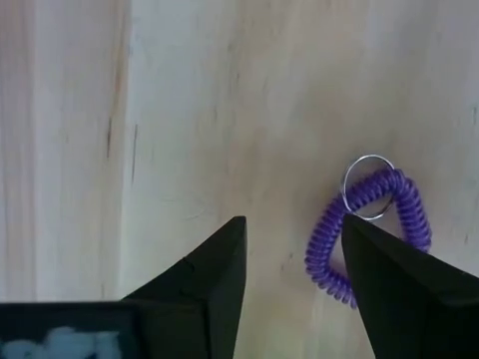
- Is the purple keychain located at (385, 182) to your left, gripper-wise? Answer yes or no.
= No.
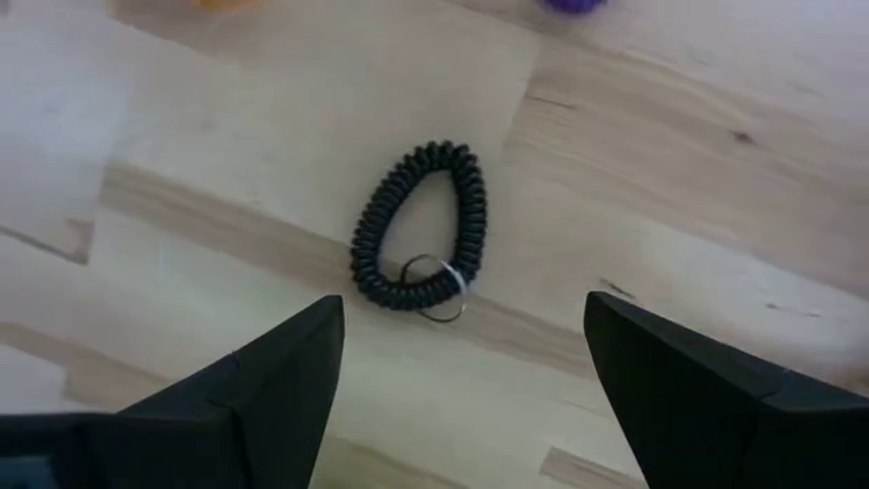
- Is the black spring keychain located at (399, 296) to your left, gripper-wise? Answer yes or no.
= Yes.
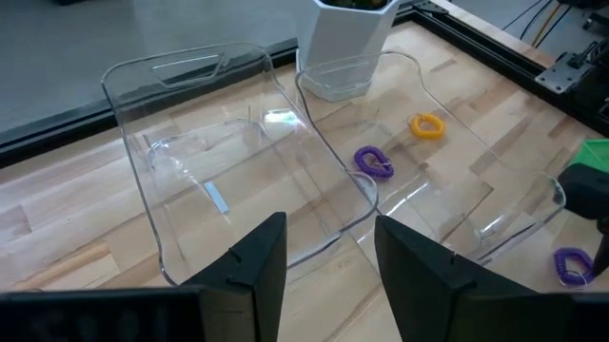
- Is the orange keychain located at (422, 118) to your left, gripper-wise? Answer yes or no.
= No.
